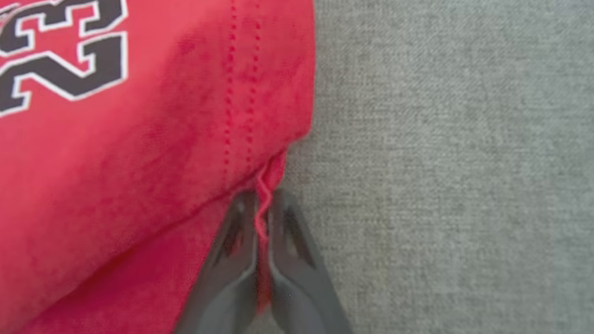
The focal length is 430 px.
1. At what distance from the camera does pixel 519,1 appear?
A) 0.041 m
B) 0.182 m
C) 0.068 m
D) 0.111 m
D
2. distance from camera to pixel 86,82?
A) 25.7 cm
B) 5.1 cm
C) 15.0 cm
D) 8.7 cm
D
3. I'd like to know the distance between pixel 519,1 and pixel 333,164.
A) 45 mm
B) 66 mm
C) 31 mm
B
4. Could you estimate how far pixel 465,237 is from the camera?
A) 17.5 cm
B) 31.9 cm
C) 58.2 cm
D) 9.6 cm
D
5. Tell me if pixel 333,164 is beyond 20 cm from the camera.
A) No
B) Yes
A
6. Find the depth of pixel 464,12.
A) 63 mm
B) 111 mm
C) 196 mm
B
